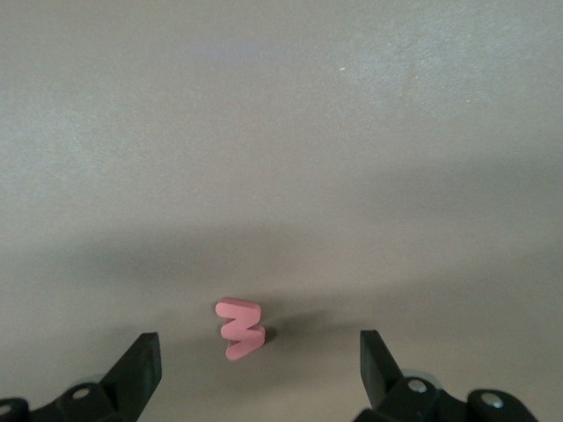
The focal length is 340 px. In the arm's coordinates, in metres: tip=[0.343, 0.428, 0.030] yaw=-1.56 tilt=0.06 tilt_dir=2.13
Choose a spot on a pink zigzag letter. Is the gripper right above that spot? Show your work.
Pink zigzag letter: pixel (241, 329)
Where the gripper would land: (267, 305)
Offset right in the image: about -0.015 m
Offset up in the image: about -0.011 m
Image right, in the arm's axes = (cos(yaw), sin(yaw)) = (cos(-1.56), sin(-1.56)) = (0.011, -1.000)
Image up, in the arm's axes = (-sin(yaw), cos(yaw)) = (1.000, 0.011)
Move = offset right * image right + offset up * image up = -0.015 * (0.011, -1.000) + (-0.011) * (1.000, 0.011) = (-0.011, 0.015) m
Goal = tip + move = (0.343, 0.428) + (-0.011, 0.015) = (0.332, 0.443) m
Length of the move = sqrt((-0.011)^2 + 0.015^2) = 0.019 m
Lined up (within 0.02 m)? 0.019 < 0.02, so yes
